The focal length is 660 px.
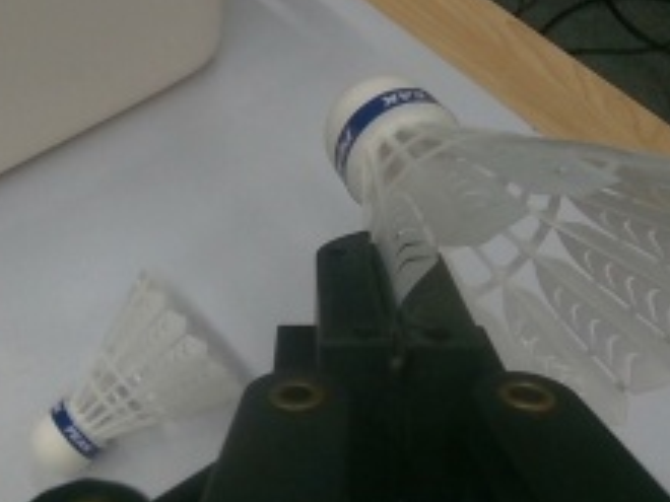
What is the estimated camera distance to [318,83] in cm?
38.8

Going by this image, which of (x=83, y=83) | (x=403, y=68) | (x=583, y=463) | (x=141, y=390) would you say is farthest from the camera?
(x=403, y=68)

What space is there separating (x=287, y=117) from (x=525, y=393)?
31.4cm

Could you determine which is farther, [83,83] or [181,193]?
[181,193]

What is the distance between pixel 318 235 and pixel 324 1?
18.1 centimetres

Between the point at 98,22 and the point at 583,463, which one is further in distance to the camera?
the point at 98,22

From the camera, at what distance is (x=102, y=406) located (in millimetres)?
244

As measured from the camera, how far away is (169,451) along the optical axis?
0.879 feet

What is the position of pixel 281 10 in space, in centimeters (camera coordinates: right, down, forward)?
(-3.4, -15.2, 41.8)

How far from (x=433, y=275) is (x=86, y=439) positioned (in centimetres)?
19.0

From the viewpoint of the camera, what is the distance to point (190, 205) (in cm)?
33.3

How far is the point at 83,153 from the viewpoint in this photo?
1.116 feet

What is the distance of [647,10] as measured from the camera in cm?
153.6

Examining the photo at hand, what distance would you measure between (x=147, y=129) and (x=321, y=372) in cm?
30.6

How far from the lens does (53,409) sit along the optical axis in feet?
0.814

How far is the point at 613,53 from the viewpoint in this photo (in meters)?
1.449

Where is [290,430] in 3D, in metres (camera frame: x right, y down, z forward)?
(-0.005, 0.018, 0.067)

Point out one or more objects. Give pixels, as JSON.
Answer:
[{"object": "shuttlecock", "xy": [531, 217]}]
